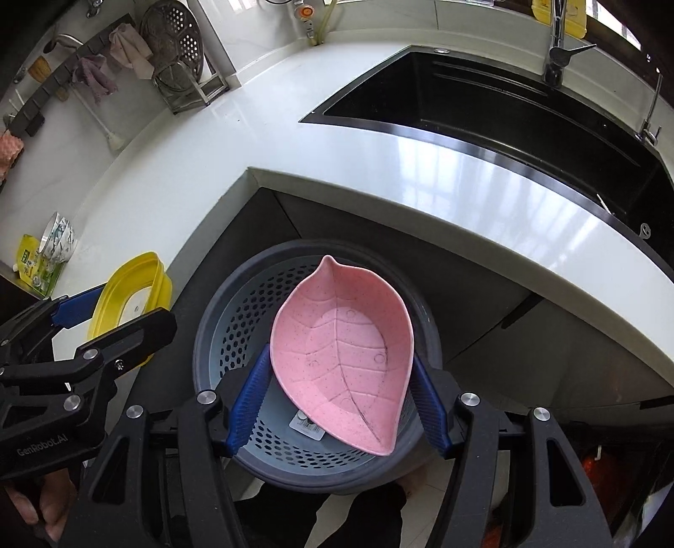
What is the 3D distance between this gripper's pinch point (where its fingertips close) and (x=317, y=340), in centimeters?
1.5

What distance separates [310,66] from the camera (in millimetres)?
412

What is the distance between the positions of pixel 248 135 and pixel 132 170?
402 millimetres

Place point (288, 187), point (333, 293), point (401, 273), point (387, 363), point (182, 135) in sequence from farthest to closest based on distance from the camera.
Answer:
point (182, 135) → point (288, 187) → point (401, 273) → point (333, 293) → point (387, 363)

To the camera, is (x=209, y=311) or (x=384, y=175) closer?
(x=384, y=175)

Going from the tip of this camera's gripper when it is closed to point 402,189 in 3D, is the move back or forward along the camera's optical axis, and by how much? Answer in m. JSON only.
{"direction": "forward", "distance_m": 0.075}

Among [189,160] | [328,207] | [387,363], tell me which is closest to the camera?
[387,363]

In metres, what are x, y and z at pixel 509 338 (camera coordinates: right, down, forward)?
(0.246, 0.074, 0.310)

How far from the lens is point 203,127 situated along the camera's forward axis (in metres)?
0.387

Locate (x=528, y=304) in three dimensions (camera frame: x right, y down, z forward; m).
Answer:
(0.204, 0.019, 0.223)

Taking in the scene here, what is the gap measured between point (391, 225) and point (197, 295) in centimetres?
24.3

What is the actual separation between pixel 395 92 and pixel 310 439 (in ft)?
2.052

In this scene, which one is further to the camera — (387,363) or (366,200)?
(366,200)

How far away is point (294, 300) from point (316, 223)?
26.0 cm

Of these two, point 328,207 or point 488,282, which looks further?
point 328,207

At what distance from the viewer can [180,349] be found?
0.291 m

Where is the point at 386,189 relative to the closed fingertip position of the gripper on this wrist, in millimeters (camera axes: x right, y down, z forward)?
(40, -120, 79)

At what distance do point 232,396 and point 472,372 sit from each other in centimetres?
64.4

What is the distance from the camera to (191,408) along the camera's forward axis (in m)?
0.066

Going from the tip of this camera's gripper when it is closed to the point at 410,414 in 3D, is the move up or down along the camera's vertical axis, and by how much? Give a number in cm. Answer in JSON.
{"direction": "down", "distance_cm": 8.3}

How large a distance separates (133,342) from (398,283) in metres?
0.219

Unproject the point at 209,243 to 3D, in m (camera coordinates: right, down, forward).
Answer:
(-0.151, -0.051, 0.275)

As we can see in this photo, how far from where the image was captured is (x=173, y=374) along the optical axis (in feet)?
0.960

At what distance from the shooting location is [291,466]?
224 millimetres

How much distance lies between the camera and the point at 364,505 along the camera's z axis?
55.6 centimetres

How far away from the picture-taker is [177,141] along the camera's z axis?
1.308ft

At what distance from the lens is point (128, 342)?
0.077 meters
